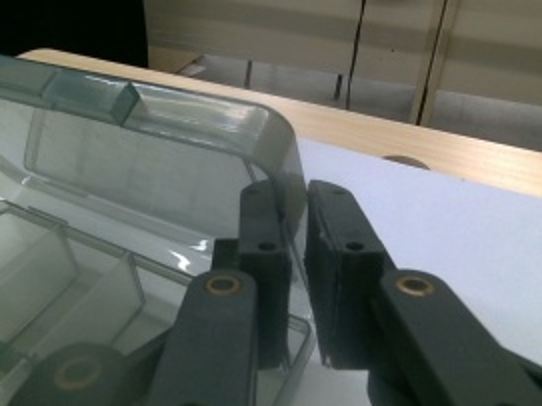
* **depth at the spot at [169, 11] (cm):** 154.7
* **the spot at [383, 43] distance from viewpoint (cm):** 135.3
* **the spot at [125, 297] depth from viewpoint (cm):** 22.0
* **the spot at [447, 225] compared to the spot at [209, 309], nearer:** spot at [209, 309]
* **the spot at [229, 49] depth value (cm):** 155.2
